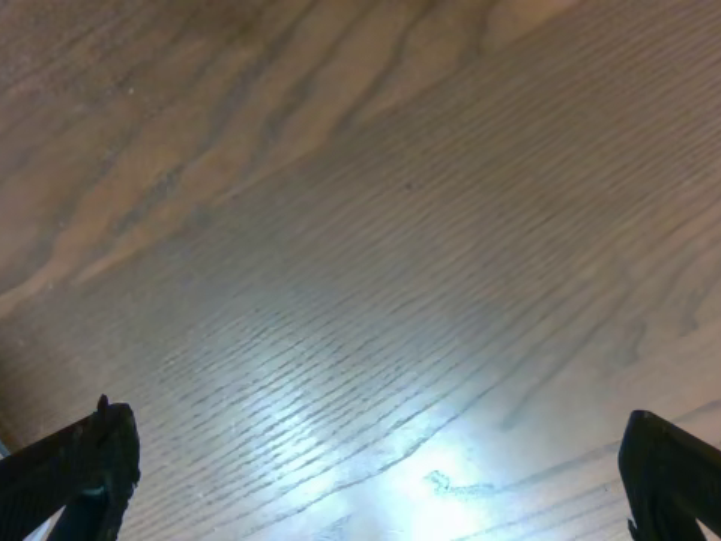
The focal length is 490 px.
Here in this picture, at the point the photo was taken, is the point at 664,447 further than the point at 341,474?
No

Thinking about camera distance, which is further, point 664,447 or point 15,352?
point 15,352

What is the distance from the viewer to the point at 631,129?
8.89 inches

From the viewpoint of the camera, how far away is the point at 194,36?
212mm

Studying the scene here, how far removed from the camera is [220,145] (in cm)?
22.3

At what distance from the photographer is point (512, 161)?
227 mm

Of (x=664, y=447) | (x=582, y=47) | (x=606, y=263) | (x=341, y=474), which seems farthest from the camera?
(x=341, y=474)

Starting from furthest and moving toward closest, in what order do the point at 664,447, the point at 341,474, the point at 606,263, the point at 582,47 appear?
the point at 341,474
the point at 606,263
the point at 582,47
the point at 664,447

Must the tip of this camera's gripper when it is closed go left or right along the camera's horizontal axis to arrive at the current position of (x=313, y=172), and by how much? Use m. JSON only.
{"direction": "left", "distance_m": 0.025}

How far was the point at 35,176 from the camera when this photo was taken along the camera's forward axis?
0.22 m

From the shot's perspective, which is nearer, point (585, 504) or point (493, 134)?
point (493, 134)

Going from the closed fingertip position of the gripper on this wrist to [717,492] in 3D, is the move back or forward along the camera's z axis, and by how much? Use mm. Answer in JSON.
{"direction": "back", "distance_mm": 27}

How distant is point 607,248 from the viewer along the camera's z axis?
0.779 ft

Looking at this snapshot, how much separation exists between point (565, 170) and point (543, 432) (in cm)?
13.8

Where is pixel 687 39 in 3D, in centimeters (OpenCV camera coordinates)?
(15.2, -10.7, 21.8)

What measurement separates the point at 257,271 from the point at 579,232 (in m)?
0.16

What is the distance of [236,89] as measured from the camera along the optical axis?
21.8 cm

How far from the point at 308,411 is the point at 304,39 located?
0.581 ft

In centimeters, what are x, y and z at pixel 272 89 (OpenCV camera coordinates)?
(-3.9, -8.1, 21.8)

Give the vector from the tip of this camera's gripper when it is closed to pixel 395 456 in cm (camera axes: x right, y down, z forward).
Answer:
(1.6, 6.4, 16.3)

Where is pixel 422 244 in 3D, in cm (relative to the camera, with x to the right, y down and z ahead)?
(3.0, -1.3, 23.5)

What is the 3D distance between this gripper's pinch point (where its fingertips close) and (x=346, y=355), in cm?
15.1

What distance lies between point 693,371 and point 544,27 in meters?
0.19

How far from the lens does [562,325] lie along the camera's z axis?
24.5 centimetres

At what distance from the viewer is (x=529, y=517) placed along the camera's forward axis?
26.9 centimetres

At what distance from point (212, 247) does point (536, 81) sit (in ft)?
0.56

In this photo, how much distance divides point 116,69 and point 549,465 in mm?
290
